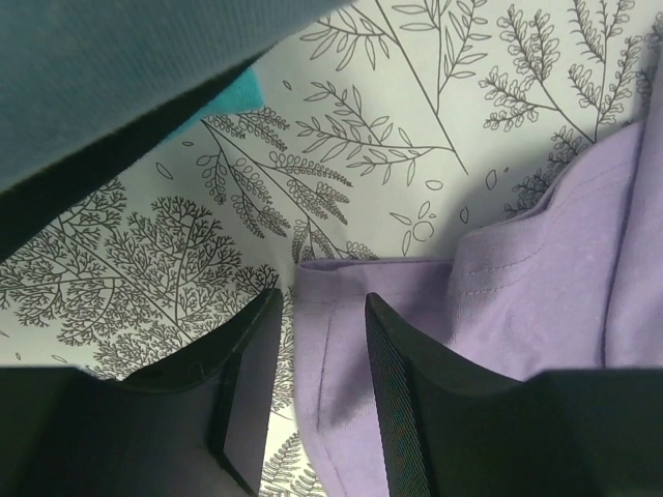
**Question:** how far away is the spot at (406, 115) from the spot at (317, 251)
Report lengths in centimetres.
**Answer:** 5 cm

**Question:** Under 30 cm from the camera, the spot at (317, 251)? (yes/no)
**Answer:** Yes

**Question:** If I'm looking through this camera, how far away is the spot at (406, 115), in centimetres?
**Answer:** 13 cm

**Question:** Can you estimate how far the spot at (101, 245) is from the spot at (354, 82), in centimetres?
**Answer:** 10 cm

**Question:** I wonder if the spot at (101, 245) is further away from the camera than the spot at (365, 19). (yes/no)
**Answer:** Yes

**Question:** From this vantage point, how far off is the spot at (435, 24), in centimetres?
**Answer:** 11 cm

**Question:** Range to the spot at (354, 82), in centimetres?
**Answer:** 12 cm

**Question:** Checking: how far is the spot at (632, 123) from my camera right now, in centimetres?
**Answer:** 14 cm

